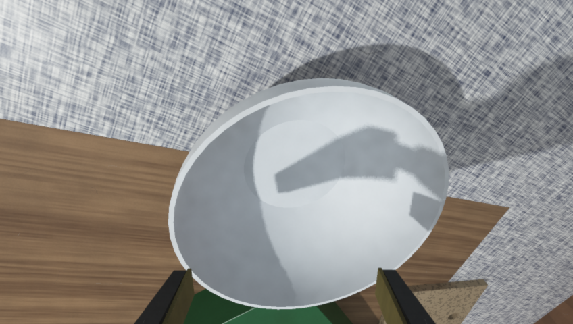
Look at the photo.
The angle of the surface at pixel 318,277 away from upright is 16 deg.
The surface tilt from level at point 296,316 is 0 deg.
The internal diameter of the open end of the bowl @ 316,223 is 14.8cm.
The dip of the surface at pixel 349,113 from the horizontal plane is 40 deg.
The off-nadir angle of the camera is 33 deg.
